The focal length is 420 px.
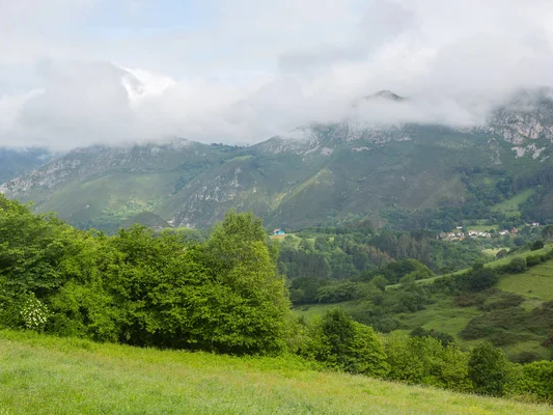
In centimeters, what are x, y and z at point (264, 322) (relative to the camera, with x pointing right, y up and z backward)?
(-114, -1046, -3867)

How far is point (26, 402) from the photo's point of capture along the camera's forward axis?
1313cm

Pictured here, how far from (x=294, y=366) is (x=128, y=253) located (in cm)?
1852

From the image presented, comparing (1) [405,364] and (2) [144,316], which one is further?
(1) [405,364]

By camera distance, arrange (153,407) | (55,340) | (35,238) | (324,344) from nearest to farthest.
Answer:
(153,407), (55,340), (35,238), (324,344)

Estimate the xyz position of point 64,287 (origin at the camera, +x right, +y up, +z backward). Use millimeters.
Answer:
(-17275, -6575, -34504)

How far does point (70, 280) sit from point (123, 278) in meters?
4.31

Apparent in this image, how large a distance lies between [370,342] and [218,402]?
45.4m

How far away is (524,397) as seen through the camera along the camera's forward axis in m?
40.3

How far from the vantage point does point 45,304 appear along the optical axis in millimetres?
33587

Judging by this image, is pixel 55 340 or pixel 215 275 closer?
pixel 55 340

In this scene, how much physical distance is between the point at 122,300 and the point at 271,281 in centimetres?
1411

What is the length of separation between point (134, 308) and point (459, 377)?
50.0m

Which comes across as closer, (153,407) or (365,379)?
(153,407)

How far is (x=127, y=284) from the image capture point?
37.4 m

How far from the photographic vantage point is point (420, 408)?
70.9 feet

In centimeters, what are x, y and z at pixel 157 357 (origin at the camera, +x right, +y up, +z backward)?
(-843, -1060, -2991)

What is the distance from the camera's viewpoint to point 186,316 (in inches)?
1472

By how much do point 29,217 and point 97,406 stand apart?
28.9m

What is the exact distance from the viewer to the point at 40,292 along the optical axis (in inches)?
1361

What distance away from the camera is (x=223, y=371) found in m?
27.7

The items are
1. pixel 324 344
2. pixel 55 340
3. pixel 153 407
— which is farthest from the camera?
pixel 324 344

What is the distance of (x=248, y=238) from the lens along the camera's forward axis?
46380mm
